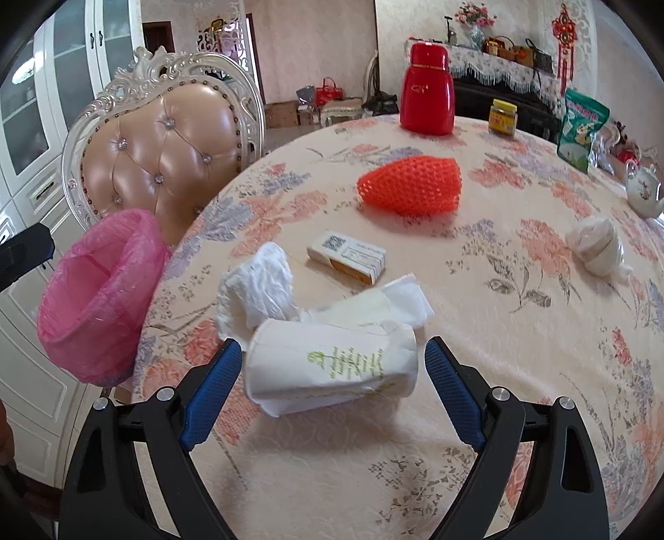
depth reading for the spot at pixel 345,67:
2.83 m.
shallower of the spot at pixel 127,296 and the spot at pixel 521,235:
The spot at pixel 127,296.
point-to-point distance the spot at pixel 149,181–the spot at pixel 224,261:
0.40 m.
